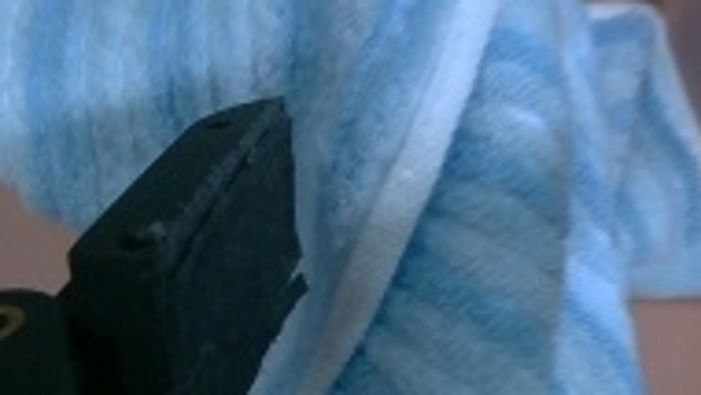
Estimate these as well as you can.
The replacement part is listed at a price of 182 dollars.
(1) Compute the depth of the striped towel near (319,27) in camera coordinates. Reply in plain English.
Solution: The depth of the striped towel near (319,27) is 132 millimetres.
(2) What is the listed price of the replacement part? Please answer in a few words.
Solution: 182 dollars
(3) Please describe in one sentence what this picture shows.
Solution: A dark gripper part is seen close up against a soft, light blue striped towel, with a plain pinkish-brown surface visible behind it.
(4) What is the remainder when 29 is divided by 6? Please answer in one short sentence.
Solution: The remainder is 5.
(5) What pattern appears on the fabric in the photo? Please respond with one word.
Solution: Stripes
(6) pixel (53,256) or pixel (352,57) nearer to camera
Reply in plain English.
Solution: Looking at pixel (53,256) and pixel (352,57), what sits nearer the lens is pixel (352,57).
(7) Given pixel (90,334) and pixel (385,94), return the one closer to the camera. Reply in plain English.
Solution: In the depth comparison of pixel (90,334) and pixel (385,94), the closer one is pixel (90,334).
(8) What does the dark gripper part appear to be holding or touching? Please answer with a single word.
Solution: Towel
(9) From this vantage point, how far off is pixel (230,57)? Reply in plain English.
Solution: The camera sees pixel (230,57) at a depth of 143 millimetres.
